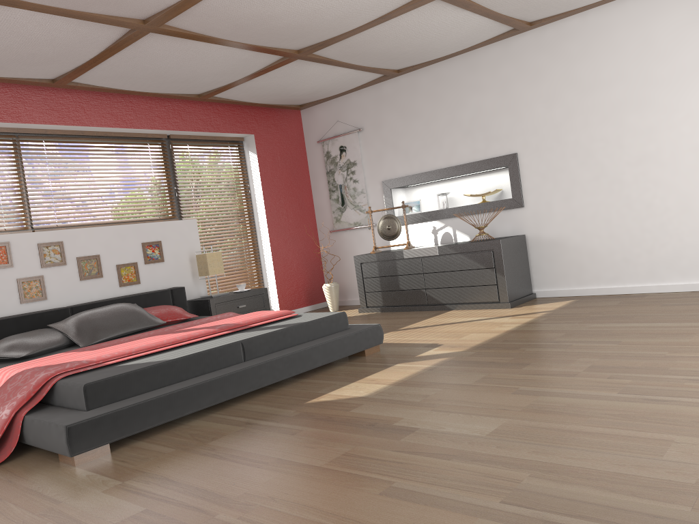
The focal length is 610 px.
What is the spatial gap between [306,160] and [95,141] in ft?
8.35

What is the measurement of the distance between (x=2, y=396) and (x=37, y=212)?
262 centimetres

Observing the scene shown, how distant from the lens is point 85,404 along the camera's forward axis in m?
2.77

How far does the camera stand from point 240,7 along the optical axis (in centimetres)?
382

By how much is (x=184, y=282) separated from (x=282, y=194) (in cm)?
174

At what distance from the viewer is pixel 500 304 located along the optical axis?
209 inches

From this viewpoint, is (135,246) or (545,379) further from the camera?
(135,246)

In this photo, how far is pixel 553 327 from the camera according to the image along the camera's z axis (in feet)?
13.7

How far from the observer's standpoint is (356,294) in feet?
23.5

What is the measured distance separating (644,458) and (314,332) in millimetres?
2324

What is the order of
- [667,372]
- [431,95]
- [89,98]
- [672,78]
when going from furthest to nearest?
[431,95], [89,98], [672,78], [667,372]

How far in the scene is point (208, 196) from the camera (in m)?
6.56

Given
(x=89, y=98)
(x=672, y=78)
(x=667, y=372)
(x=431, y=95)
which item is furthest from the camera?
(x=431, y=95)

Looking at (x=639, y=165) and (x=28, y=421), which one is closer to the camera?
(x=28, y=421)

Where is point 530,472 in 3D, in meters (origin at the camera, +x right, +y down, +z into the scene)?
(0.57, 0.66, 1.89)

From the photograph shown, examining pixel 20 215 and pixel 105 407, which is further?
pixel 20 215

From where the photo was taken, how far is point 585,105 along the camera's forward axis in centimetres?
520

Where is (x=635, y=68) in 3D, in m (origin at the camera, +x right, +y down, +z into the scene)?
(2.32, -1.57, 4.91)

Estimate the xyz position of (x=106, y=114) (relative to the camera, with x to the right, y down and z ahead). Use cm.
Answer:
(-221, -134, 551)

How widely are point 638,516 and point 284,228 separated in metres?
5.78

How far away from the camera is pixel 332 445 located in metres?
2.39

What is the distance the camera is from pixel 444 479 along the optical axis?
193 centimetres

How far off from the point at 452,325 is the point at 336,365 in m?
1.30
